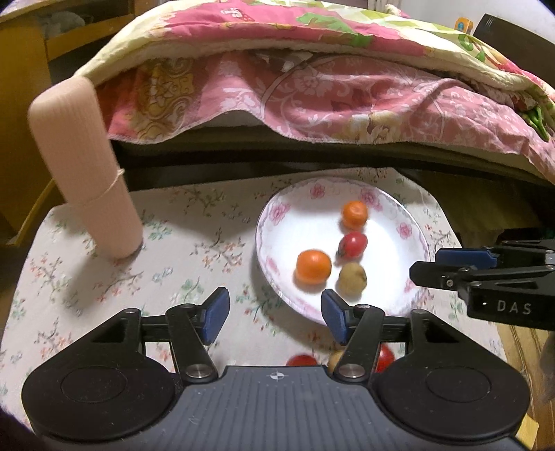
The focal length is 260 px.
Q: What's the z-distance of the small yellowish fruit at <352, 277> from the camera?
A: 22.1 centimetres
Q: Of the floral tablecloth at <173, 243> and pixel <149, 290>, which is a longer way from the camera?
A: the floral tablecloth at <173, 243>
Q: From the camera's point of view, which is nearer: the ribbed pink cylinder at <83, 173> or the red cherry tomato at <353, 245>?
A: the ribbed pink cylinder
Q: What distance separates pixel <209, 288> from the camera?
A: 23.7 centimetres
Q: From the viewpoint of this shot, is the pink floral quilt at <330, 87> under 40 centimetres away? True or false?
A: true
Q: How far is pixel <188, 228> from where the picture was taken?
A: 27.9 centimetres
